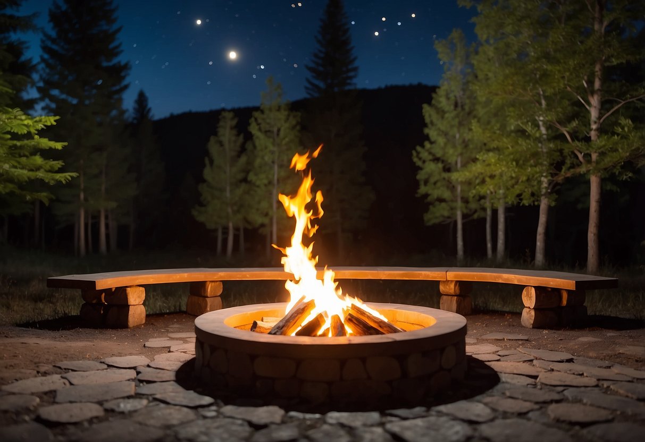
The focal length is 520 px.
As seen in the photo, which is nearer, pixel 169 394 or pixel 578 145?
pixel 169 394

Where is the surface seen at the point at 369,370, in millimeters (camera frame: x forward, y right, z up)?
(3883, 353, -1118)

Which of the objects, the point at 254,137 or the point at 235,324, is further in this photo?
the point at 254,137

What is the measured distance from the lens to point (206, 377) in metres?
4.35

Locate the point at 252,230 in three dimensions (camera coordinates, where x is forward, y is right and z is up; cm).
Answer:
(4038, -541, -76)

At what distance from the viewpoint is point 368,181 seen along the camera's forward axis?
43.4m

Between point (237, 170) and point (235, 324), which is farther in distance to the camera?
point (237, 170)

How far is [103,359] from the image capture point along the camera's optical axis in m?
5.07

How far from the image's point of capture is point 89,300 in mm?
7332

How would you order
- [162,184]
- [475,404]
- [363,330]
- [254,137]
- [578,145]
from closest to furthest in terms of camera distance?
[475,404] → [363,330] → [578,145] → [254,137] → [162,184]

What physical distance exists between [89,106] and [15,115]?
662 inches

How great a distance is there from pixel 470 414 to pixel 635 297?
748 centimetres

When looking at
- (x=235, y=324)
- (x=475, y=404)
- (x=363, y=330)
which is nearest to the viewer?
(x=475, y=404)

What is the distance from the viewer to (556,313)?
7188mm

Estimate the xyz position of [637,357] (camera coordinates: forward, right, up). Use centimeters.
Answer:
(532, 323, -140)

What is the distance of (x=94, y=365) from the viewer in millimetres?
4820

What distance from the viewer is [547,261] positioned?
1691 centimetres

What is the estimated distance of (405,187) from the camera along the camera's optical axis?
42.0m

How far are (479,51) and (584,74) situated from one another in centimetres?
522

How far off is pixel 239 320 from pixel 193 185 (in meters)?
37.8

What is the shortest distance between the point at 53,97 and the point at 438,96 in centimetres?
1769

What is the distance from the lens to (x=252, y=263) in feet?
64.3

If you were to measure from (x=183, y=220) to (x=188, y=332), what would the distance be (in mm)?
38381
